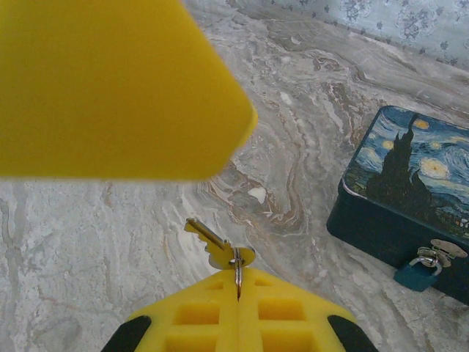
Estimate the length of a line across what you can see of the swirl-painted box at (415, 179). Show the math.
Physical size ≈ 14.5 cm
Edge pixels: (390, 264), (434, 118)
Apparent size = sqrt((434 - 390)^2 + (264 - 118)^2) = 152 px
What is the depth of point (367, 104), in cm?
41.0
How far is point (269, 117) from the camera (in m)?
0.397
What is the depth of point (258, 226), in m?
0.291
